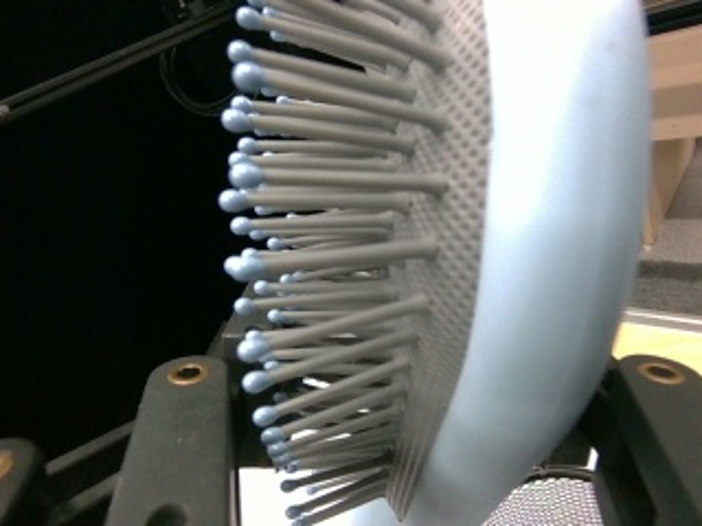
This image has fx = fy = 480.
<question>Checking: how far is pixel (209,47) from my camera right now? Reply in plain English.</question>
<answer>The depth is 126.4 centimeters.</answer>
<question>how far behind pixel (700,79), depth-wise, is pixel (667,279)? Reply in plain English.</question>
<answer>About 18.0 centimeters.</answer>
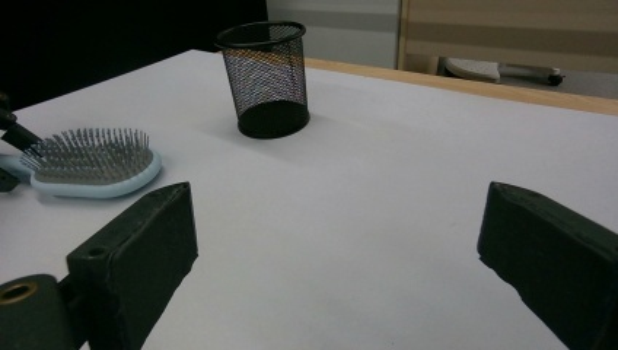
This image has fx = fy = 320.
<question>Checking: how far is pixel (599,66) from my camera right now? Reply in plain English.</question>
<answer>The depth is 106.5 centimeters.</answer>
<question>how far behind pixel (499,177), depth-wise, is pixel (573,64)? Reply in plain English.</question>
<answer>About 85.6 centimeters.</answer>
